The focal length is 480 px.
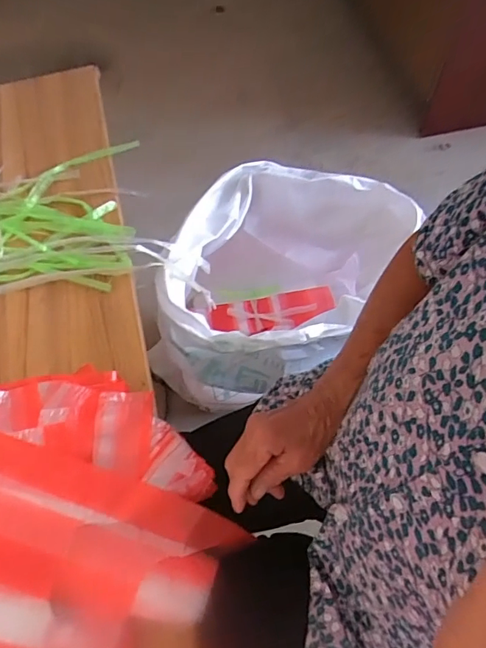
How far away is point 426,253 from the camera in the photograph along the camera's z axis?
0.380 metres

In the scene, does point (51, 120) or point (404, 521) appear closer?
point (404, 521)

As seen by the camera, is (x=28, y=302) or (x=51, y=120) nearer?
(x=28, y=302)

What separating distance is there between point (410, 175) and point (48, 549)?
1049 mm

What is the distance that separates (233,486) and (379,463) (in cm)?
14.0

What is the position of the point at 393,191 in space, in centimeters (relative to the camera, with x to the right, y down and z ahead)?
(21.1, -18.6, 66.6)

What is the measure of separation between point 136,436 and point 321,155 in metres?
0.862

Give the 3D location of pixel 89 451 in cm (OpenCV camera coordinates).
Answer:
(-13.9, 11.5, 42.8)

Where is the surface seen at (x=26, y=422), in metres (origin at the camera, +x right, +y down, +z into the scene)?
(-0.202, 0.092, 0.443)

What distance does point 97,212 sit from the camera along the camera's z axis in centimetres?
59.1

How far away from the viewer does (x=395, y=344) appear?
374 millimetres

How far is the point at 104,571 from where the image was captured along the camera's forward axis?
378 millimetres

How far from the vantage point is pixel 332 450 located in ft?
1.371

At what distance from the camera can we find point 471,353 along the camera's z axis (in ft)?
0.934

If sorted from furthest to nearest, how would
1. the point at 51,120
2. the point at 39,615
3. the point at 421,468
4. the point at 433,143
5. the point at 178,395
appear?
1. the point at 433,143
2. the point at 178,395
3. the point at 51,120
4. the point at 39,615
5. the point at 421,468

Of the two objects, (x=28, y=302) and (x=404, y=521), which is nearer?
(x=404, y=521)

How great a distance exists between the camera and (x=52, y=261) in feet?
1.852

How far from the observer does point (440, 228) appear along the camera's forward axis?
14.48 inches

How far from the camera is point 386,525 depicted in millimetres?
342

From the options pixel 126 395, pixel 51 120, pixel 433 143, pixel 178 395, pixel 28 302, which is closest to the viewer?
pixel 126 395

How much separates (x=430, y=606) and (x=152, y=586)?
208mm

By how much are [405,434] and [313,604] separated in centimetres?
19.5

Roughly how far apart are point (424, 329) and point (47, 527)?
0.336 metres
